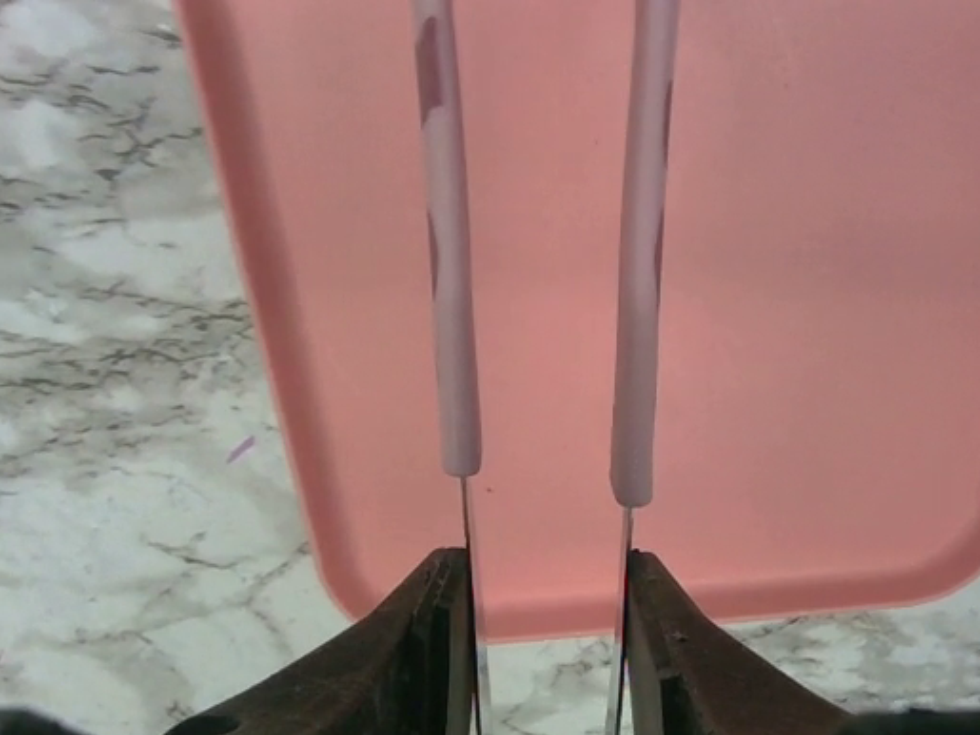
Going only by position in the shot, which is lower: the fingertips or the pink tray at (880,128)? The fingertips.
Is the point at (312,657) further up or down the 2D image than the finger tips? Down.
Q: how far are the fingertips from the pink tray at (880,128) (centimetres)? Around 15.1 centimeters.
